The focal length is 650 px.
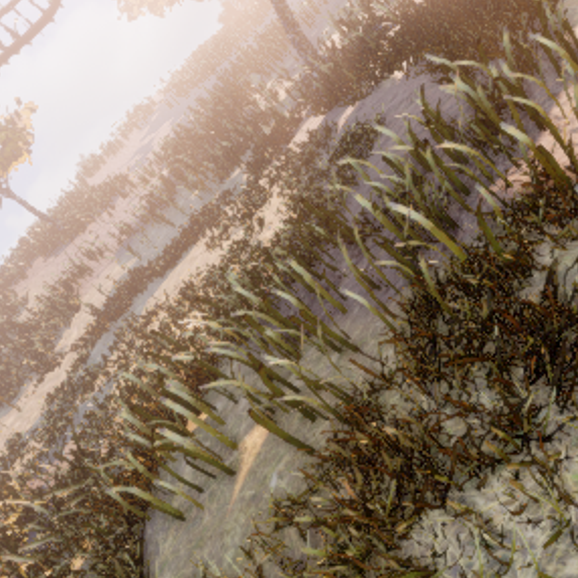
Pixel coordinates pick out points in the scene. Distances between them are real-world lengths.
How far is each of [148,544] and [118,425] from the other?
19.4 feet

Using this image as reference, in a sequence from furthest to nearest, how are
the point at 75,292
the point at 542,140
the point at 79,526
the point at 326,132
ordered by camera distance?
the point at 75,292 → the point at 326,132 → the point at 79,526 → the point at 542,140

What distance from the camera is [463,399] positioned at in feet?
16.5

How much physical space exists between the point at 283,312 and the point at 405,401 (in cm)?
491

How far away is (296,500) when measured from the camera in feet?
19.1

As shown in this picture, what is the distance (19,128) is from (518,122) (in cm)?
3679

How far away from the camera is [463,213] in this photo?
723cm

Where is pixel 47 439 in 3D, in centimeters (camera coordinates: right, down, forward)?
(-595, 376, 1799)

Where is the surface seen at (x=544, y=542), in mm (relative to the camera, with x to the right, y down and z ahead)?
(1567, 1528, 3829)

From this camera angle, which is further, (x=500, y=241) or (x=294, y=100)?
(x=294, y=100)

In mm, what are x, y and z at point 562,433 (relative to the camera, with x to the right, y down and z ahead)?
(1868, 971, 4207)

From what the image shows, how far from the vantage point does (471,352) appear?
539 cm

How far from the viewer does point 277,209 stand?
15.4m

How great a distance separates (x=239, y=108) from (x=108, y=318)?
10.5 metres

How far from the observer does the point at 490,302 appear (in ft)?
17.1

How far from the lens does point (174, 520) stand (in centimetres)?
846

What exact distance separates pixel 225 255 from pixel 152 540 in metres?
8.32

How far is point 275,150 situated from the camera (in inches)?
792

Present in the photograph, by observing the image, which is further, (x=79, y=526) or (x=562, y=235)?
(x=79, y=526)

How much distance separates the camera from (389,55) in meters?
15.5

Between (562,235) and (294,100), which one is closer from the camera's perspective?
(562,235)

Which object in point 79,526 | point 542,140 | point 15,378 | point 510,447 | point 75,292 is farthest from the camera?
point 75,292

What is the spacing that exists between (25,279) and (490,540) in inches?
1604
